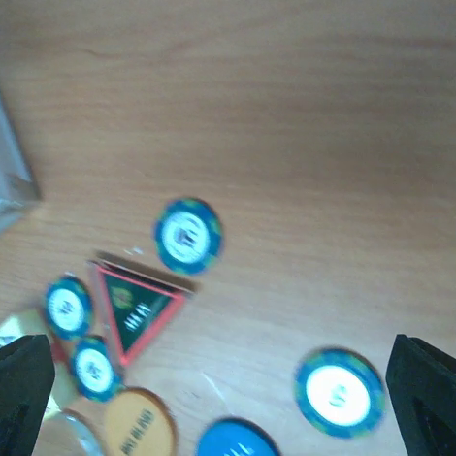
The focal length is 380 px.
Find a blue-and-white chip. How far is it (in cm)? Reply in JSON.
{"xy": [69, 301], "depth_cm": 23.7}
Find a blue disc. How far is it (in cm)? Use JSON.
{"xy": [187, 232], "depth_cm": 20.0}
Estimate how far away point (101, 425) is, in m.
0.233
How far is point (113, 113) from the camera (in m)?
0.221
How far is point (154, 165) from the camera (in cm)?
21.0
